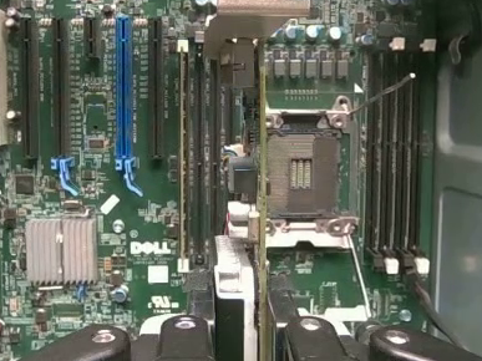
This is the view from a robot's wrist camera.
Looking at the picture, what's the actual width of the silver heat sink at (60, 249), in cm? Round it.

Roughly 5 cm

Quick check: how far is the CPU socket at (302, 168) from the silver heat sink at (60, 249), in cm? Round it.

Roughly 17 cm

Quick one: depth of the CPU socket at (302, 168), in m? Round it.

Roughly 0.32 m

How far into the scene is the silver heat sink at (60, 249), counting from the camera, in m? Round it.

Roughly 0.31 m

